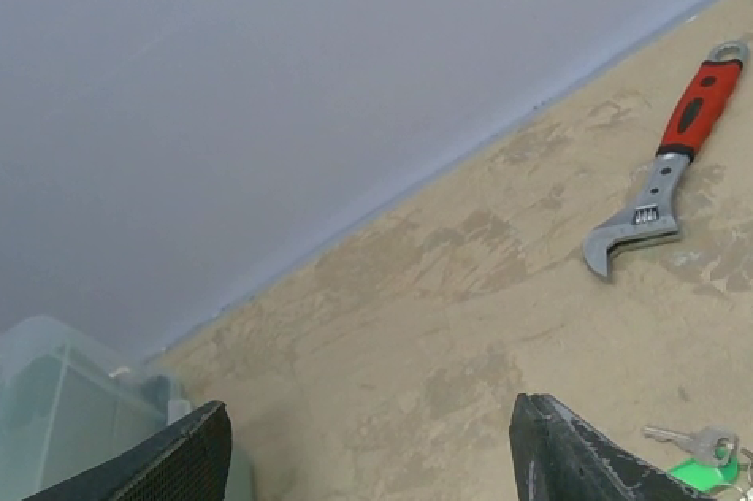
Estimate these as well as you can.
The side offset from the fingertips to the bare silver key @ (712, 441) works out to 17.7 centimetres right.
In the pointing direction, the distance still to close between the jaws and the bare silver key @ (712, 441) is 11.4 centimetres.
